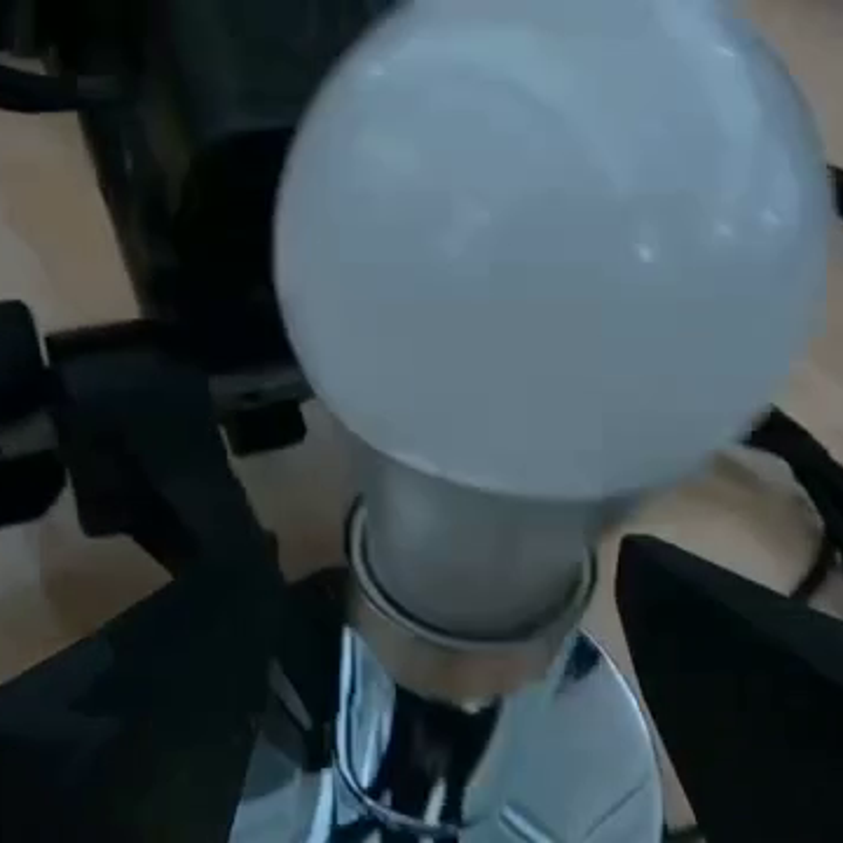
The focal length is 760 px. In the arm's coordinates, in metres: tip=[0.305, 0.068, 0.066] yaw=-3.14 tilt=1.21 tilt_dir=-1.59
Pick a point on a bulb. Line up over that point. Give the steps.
Bulb: pixel (551, 237)
Spot straight below the gripper: (402, 804)
Error right in the image: about 0.000 m
Error up in the image: about -0.012 m (measured parallel to the ground, though from here the point appears above the landing spot)
Image right, in the arm's axes = (cos(yaw), sin(yaw)) = (cos(-3.14), sin(-3.14)) = (-1.000, -0.002)
Image up, in the arm's axes = (-sin(yaw), cos(yaw)) = (0.002, -1.000)
Move = error right * image right + error up * image up = 0.000 * (-1.000, -0.002) + (-0.012) * (0.002, -1.000) = (0.000, 0.012) m
Goal = tip + move = (0.305, 0.068) + (0.000, 0.012) = (0.305, 0.080) m
Length of the move = sqrt(0.000^2 + 0.012^2) = 0.012 m
Lined up before the move (within 0.02 m)? 0.012 < 0.02, so yes
